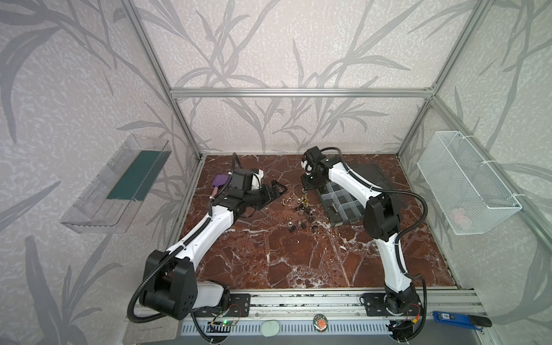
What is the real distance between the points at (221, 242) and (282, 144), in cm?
61.6
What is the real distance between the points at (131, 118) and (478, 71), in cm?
126.8
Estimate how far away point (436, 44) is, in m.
0.83
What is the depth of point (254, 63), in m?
0.89
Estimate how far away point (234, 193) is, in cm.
65.4
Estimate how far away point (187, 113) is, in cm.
106.7
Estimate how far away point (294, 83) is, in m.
0.96
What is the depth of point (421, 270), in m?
0.84
